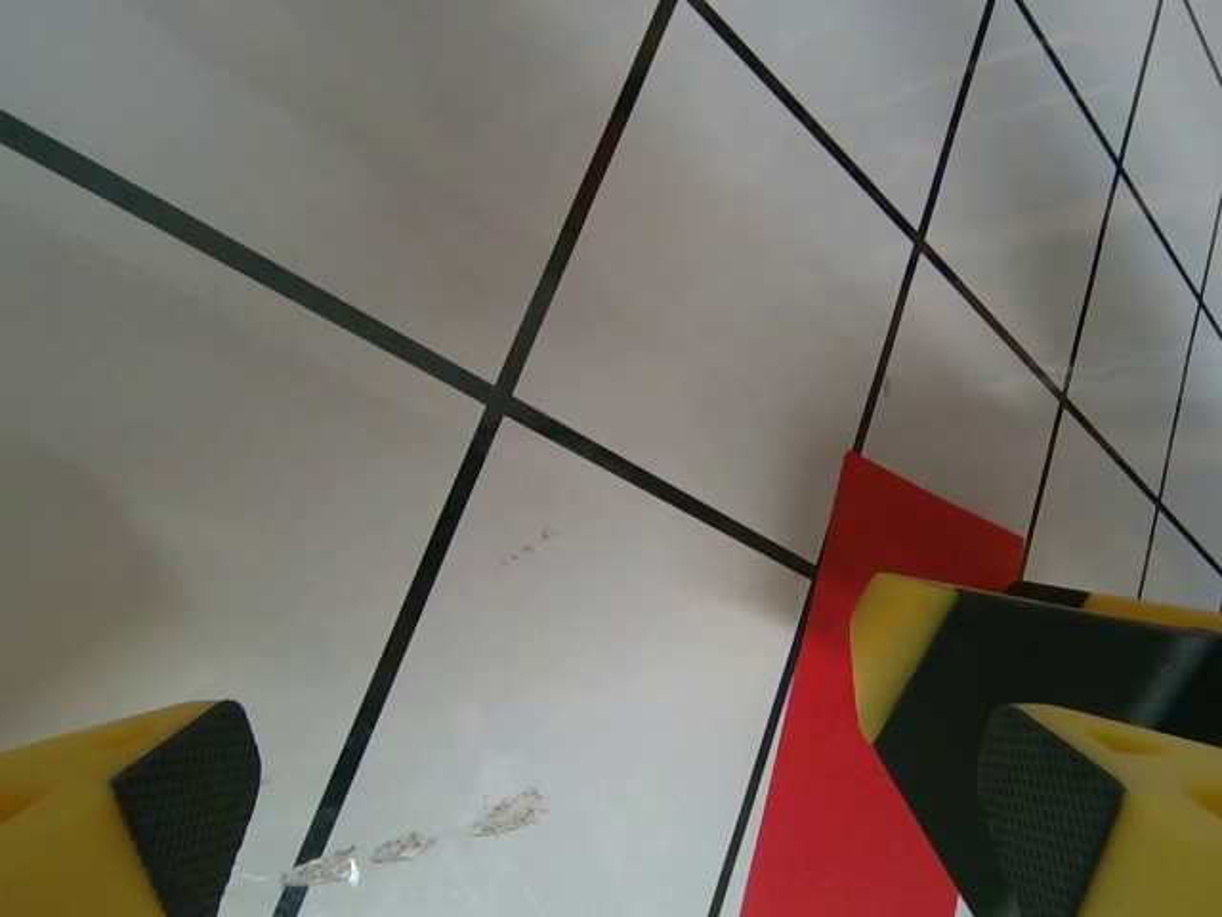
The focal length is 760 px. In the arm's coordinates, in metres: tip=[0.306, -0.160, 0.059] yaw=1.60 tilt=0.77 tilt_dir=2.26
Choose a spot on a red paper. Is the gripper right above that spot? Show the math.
Red paper: at (842, 851)
Where the gripper would land: (444, 651)
Offset right in the picture ≈ 0.115 m
Offset up in the picture ≈ -0.072 m
Picture right, in the arm's axes = (cos(yaw), sin(yaw)) = (cos(1.60), sin(1.60)) = (-0.029, 1.000)
Picture up, in the arm's axes = (-sin(yaw), cos(yaw)) = (-1.000, -0.029)
Move = offset right × picture right + offset up × picture up = 0.115 × (-0.029, 1.000) + (-0.072) × (-1.000, -0.029) = (0.069, 0.117) m
Goal = tip + move = (0.306, -0.160) + (0.069, 0.117) = (0.375, -0.043) m
Length of the move = √(0.069² + 0.117²) = 0.136 m
Lined up (within 0.02 m)? 0.136 ≥ 0.02, so no
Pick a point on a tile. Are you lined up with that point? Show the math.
Tile: at (711, 342)
Where the gripper would land: (444, 651)
Offset right in the picture ≈ 0.064 m
Offset up in the picture ≈ 0.059 m
Picture right, in the arm's axes = (cos(yaw), sin(yaw)) = (cos(1.60), sin(1.60)) = (-0.029, 1.000)
Picture up, in the arm's axes = (-sin(yaw), cos(yaw)) = (-1.000, -0.029)
Move = offset right × picture right + offset up × picture up = 0.064 × (-0.029, 1.000) + 0.059 × (-1.000, -0.029) = (-0.061, 0.062) m
Goal = tip + move = (0.306, -0.160) + (-0.061, 0.062) = (0.245, -0.098) m
Length of the move = √((-0.061)² + 0.062²) = 0.087 m
Lined up (within 0.02 m)? 0.087 ≥ 0.02, so no
